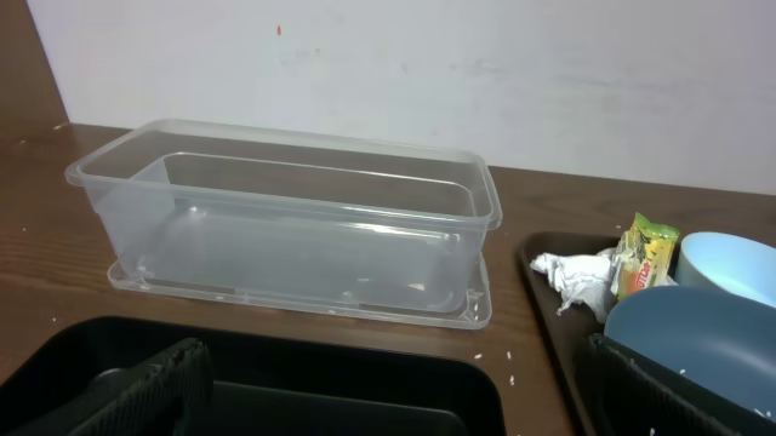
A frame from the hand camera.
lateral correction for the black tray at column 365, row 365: left
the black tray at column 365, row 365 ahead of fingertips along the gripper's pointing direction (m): 0.112
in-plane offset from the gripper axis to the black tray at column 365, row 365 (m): left by 0.015, then down by 0.120
